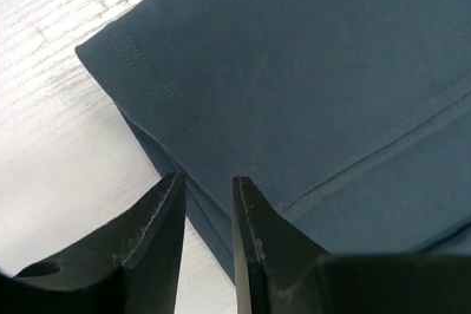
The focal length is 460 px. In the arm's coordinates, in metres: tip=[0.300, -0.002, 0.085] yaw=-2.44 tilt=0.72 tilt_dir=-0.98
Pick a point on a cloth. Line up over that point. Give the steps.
Cloth: at (386, 53)
Going straight down, the gripper lands at: (201, 146)
Gap right in the picture ~ 0.085 m
Gap up in the picture ~ 0.042 m
Picture right, in the arm's axes = (cos(yaw), sin(yaw)) = (cos(-2.44), sin(-2.44)) = (-0.764, -0.645)
Picture up, in the arm's axes = (-sin(yaw), cos(yaw)) = (0.645, -0.764)
Move = gap right * picture right + gap up * picture up = 0.085 * (-0.764, -0.645) + 0.042 * (0.645, -0.764) = (-0.038, -0.087) m
Target = tip + move = (0.300, -0.002) + (-0.038, -0.087) = (0.262, -0.089) m
Distance to move = sqrt((-0.038)**2 + (-0.087)**2) = 0.095 m
Lined up before moving (within 0.02 m)? 0.095 >= 0.02, so no
